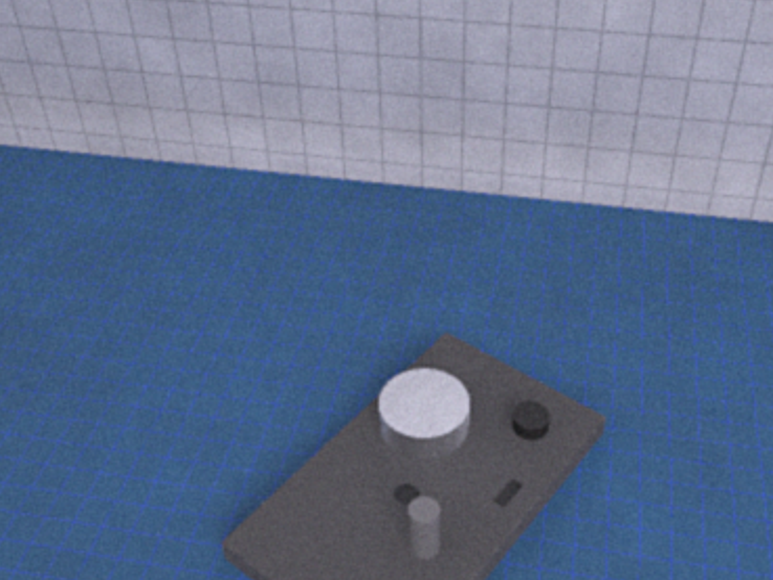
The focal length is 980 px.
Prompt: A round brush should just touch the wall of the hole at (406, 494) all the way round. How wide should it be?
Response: 1 centimetre

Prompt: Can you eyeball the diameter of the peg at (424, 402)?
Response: 4 centimetres

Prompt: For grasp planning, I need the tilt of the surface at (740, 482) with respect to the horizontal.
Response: 0 degrees

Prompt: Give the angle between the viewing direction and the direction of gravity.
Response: 48 degrees

